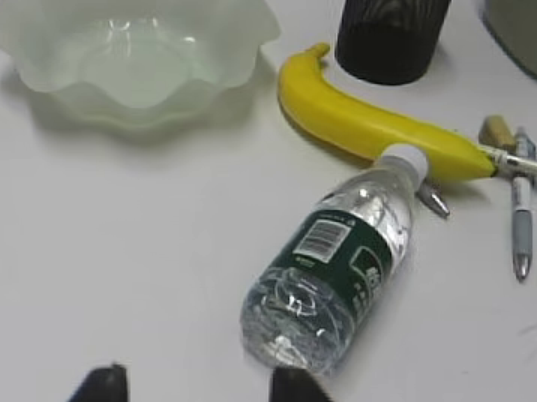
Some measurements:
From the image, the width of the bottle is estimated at 2.1 inches.
